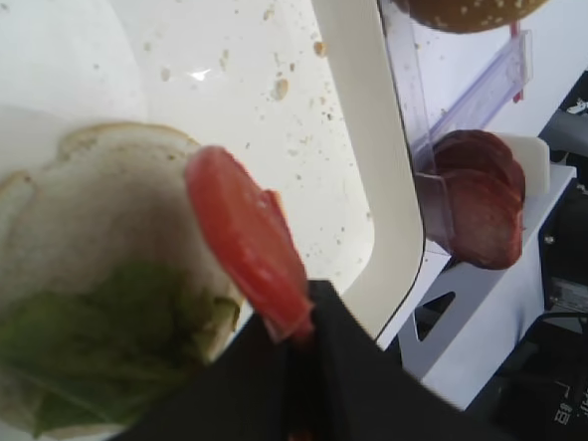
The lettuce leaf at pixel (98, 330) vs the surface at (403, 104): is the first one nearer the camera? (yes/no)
yes
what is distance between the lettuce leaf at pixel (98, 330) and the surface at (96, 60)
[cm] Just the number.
7
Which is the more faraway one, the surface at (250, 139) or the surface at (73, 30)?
surface at (250, 139)
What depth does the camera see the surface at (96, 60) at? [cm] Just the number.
13
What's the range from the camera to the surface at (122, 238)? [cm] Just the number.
14
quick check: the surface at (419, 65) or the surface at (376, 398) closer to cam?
surface at (376, 398)
